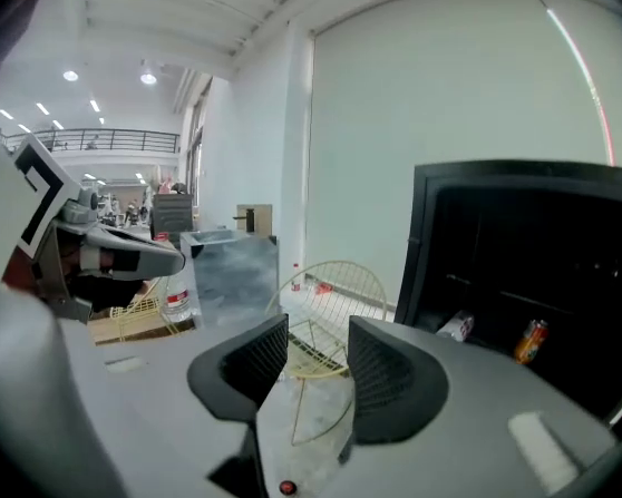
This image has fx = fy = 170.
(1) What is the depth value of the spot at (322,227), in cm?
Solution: 108.1 cm
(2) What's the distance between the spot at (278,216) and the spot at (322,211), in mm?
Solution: 289 mm
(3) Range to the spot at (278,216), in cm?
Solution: 104.9 cm
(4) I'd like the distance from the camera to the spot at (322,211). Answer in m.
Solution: 1.056 m
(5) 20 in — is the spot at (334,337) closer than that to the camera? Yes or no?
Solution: no
